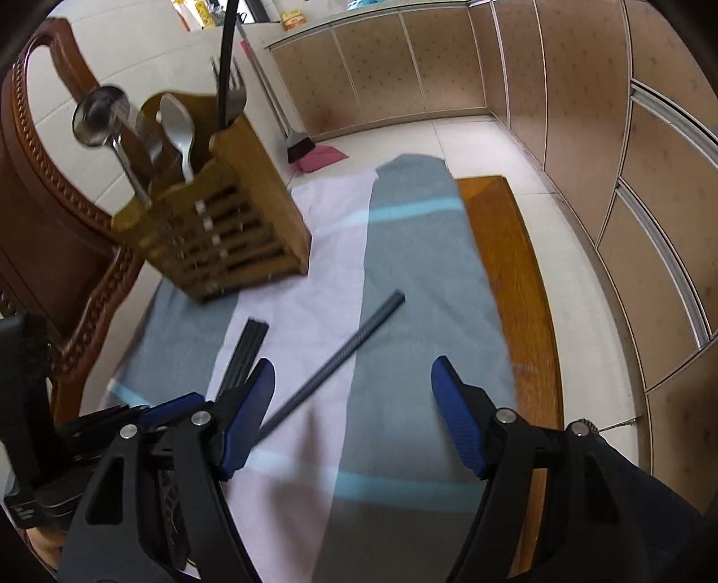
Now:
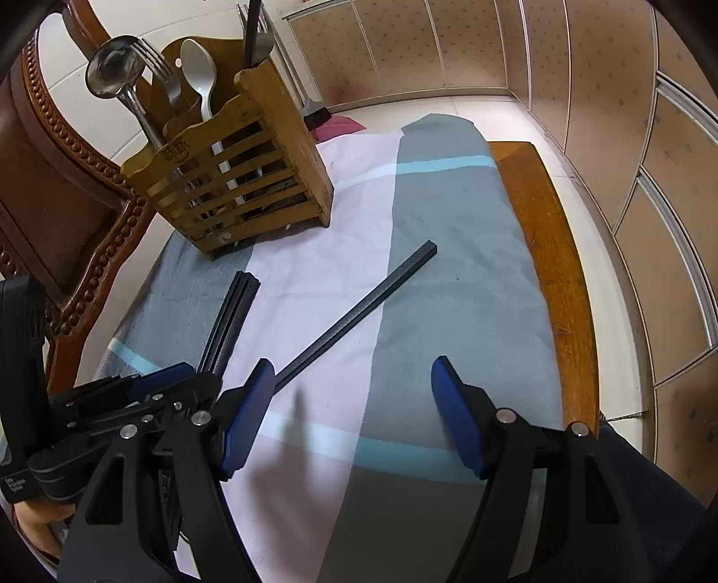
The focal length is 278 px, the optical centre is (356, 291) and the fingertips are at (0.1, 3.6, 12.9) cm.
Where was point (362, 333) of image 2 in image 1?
[338, 381]
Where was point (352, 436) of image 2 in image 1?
[333, 471]
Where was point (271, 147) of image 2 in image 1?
[247, 207]
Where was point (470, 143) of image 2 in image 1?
[440, 184]
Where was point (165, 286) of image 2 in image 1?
[158, 331]
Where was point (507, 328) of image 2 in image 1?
[469, 372]
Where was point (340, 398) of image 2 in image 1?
[321, 438]
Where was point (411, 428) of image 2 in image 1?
[383, 463]
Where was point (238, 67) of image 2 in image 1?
[213, 127]
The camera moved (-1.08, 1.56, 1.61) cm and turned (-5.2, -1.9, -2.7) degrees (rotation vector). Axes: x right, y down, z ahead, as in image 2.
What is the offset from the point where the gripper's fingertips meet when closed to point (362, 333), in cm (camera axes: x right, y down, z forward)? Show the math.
Same point in image 1: (338, 381)
Lens distortion: too large to triangulate
Estimated depth ≈ 15.1 cm
Right of the camera = (x - centre x) × depth / focal length = (362 - 356) × 15.1 / 278 = 0.3 cm
Down from the camera = (y - centre y) × depth / focal length = (333 - 291) × 15.1 / 278 = 2.3 cm
From the fingertips = (right, down, depth) - fingertips = (0.3, 2.3, 15.1) - (0.1, 3.6, 12.9) = (0.2, -1.3, 2.2) cm
Between the fingers? no
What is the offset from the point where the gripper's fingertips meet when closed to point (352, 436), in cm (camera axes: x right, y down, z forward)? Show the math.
Same point in image 1: (333, 471)
Lens distortion: too large to triangulate
Estimated depth ≈ 12.0 cm
Right of the camera ≈ -0.2 cm
Down from the camera ≈ 7.0 cm
From the fingertips = (right, down, depth) - fingertips = (-0.2, 7.0, 12.0) - (0.1, 3.6, 12.9) = (-0.3, 3.4, -0.9) cm
Between the fingers? no
